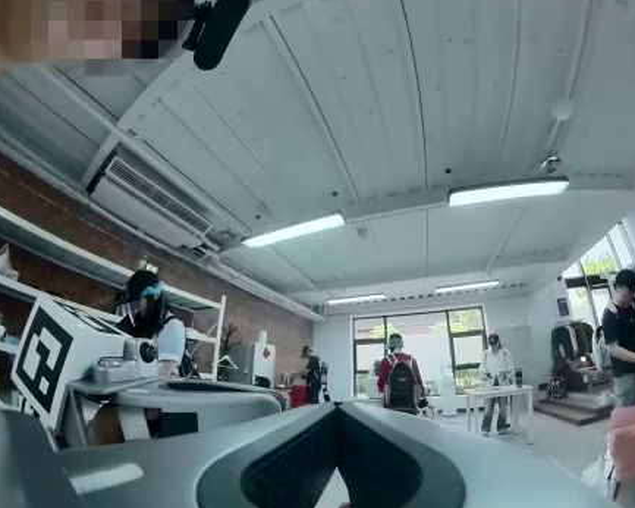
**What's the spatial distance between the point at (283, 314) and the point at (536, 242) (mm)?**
Around 5272 millimetres, point to point.

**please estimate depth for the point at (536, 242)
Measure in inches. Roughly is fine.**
Approximately 107 inches.

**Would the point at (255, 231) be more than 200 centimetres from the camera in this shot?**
yes

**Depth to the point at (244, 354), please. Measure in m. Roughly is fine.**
The point at (244, 354) sits about 3.14 metres away.

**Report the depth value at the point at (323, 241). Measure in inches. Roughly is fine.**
Somewhere near 130 inches.

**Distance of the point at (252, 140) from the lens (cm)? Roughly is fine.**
About 189 centimetres.

